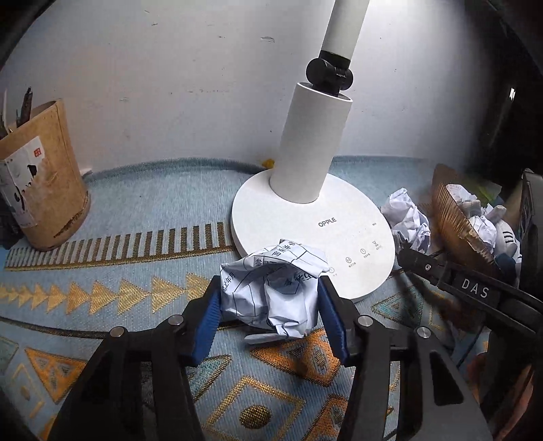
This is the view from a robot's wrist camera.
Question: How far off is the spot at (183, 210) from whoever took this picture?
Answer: 180 mm.

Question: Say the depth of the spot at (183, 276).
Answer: 139 mm.

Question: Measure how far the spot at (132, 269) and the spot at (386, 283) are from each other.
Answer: 213 mm.

